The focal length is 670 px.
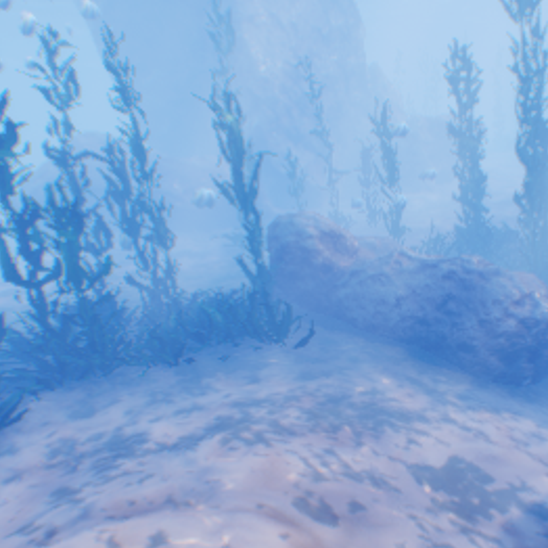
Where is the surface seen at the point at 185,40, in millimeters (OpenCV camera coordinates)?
(-3391, -9738, 31067)

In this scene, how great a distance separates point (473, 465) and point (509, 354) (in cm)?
402

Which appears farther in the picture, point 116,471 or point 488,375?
point 488,375

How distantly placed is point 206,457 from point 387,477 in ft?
6.34

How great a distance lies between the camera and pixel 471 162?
1785 cm

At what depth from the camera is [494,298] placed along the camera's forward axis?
11357 millimetres

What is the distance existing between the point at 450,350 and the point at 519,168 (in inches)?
1013

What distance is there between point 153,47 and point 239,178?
21.0 metres

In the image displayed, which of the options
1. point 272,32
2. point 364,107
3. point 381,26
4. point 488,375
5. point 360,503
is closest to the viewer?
point 360,503

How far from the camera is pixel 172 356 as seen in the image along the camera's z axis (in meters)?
11.9

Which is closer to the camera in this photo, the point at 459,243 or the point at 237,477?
the point at 237,477

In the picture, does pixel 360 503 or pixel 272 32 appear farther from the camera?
pixel 272 32

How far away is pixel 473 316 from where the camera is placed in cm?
1145

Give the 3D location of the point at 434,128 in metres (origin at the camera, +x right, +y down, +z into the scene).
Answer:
(7.66, -6.70, 31.30)

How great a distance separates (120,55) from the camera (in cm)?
3312

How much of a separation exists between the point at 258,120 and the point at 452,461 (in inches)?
864

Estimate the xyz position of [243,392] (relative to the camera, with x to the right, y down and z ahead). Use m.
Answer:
(-0.37, 1.76, 9.89)

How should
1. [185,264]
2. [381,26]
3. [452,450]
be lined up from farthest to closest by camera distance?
1. [381,26]
2. [185,264]
3. [452,450]

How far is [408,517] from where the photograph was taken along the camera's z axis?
20.2 ft

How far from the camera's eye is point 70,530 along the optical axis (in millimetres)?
5226

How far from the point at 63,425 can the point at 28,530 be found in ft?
14.4

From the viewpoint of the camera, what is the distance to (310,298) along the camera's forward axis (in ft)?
45.9

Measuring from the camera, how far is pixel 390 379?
10.2 meters
